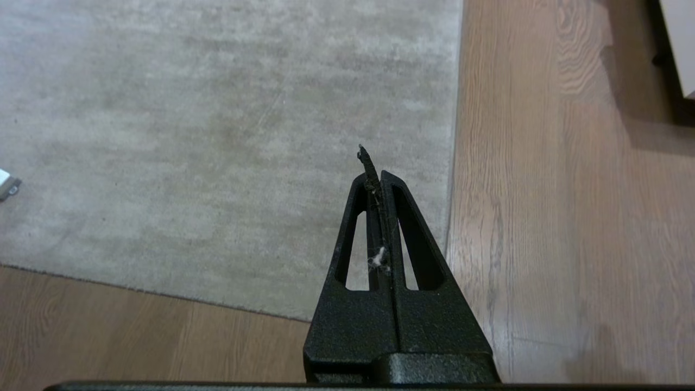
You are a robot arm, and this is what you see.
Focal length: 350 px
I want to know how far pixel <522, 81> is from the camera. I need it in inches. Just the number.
36.2
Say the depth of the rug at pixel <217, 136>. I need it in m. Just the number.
0.844
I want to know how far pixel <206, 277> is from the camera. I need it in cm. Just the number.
72.2
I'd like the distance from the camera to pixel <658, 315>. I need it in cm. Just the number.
69.7
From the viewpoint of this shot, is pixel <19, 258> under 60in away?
yes
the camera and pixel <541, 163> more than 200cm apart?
no
